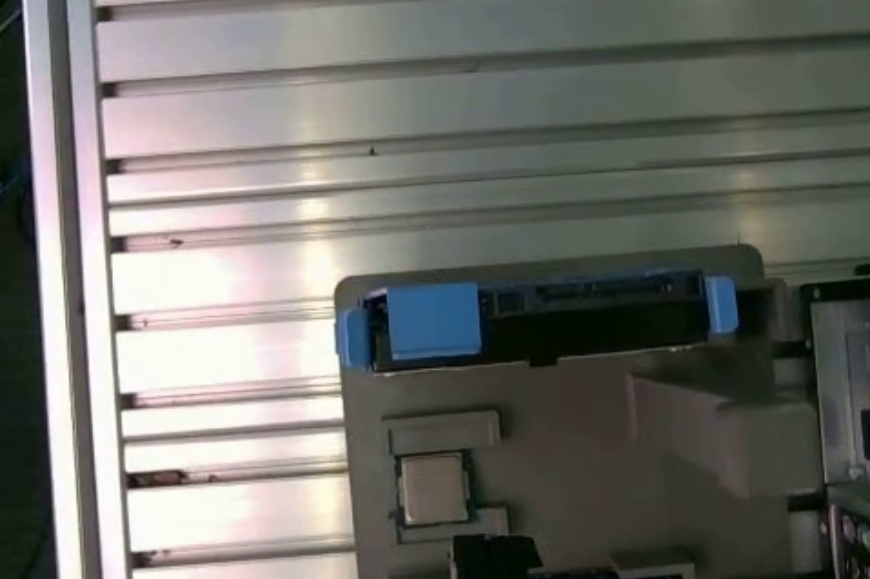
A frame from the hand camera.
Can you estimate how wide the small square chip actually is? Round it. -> Around 3cm
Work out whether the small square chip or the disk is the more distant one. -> The small square chip
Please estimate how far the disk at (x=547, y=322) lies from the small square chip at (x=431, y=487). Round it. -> Around 16cm
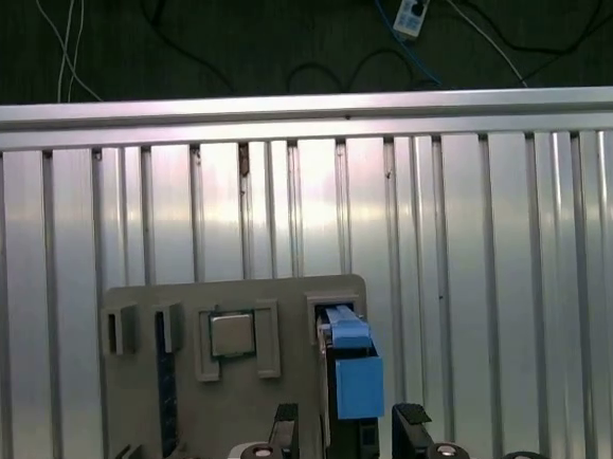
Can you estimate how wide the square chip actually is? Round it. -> Around 3cm
